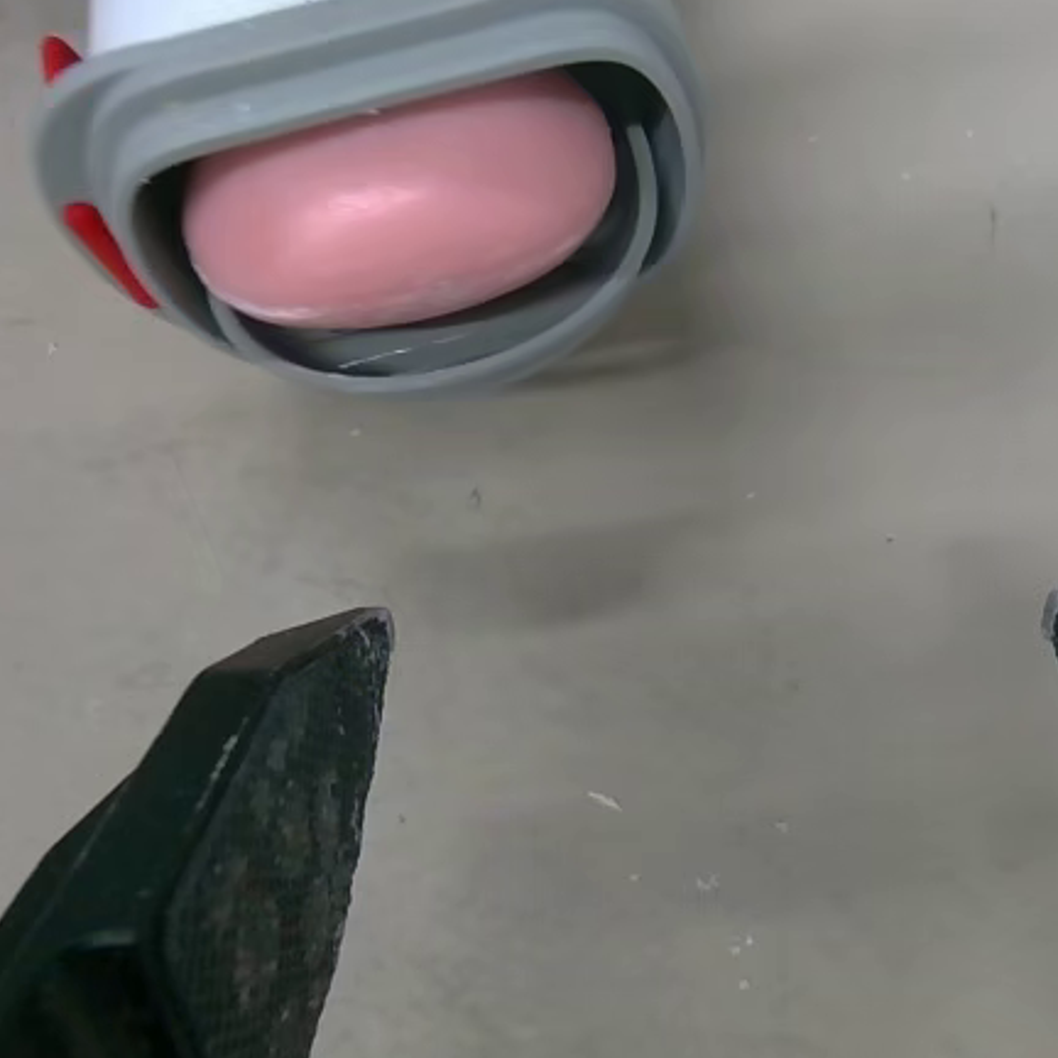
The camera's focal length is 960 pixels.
The distance from the camera to the pink soap bar is 92 mm.
A grasp on the pink soap bar requires a jaw opening of about 20 mm.
The longest measurement of the pink soap bar is around 44 mm.
